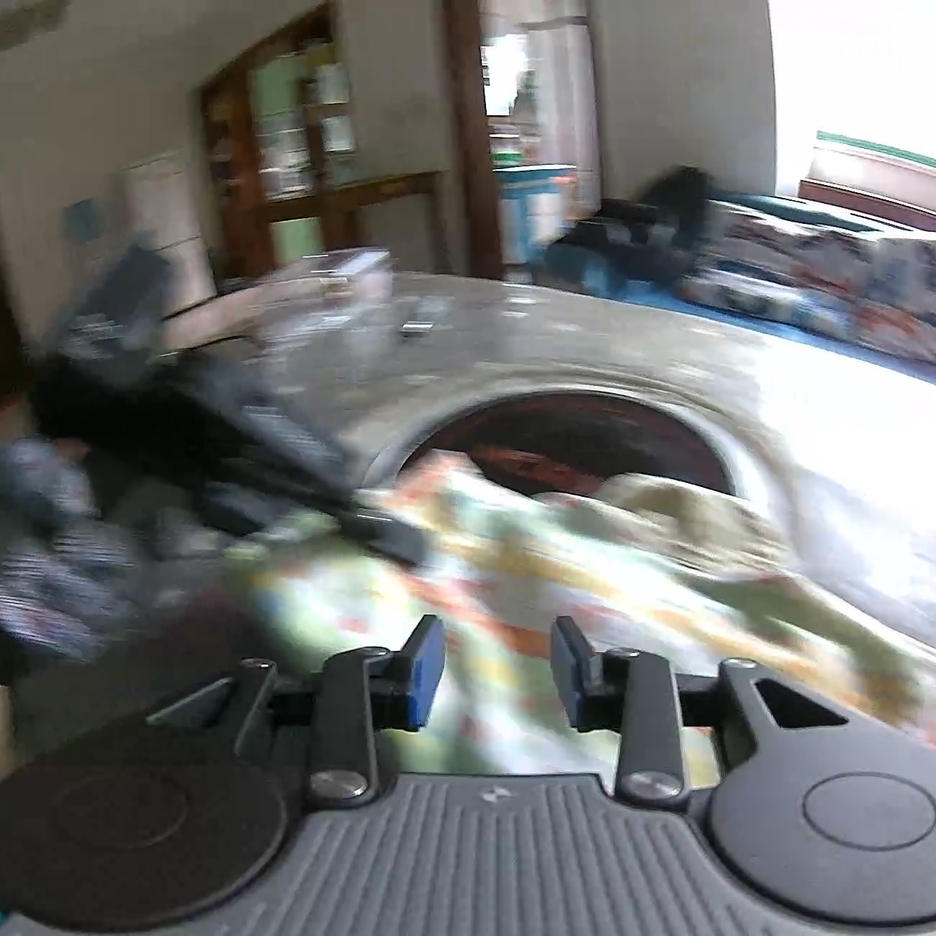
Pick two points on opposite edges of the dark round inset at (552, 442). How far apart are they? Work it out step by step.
True span: about 20.4 cm
Edge pixels: (421, 442), (708, 442)
Apparent span = 708 - 421 = 287 px
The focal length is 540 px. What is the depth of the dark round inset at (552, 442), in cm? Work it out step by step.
Depth = focal length * true span / apparent span = 540 * 20.4 / 287 = 38.4 cm
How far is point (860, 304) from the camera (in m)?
1.339
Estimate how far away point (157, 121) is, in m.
2.852
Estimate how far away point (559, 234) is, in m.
1.485
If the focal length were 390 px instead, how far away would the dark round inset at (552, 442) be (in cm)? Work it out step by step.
Depth = focal length * true span / apparent span = 390 * 20.4 / 287 = 27.7 cm
